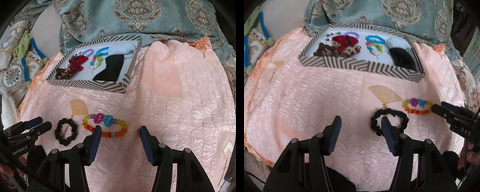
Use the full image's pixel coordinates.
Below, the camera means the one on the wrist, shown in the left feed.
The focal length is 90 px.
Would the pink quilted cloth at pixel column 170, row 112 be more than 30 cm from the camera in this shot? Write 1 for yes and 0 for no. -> 0
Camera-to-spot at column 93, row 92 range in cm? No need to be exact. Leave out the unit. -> 21
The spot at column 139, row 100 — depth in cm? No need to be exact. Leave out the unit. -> 15
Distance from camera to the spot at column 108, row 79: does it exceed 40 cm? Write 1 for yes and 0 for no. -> 0
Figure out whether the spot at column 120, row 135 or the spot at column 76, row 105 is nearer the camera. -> spot at column 120, row 135
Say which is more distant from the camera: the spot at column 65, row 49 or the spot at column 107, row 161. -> spot at column 65, row 49
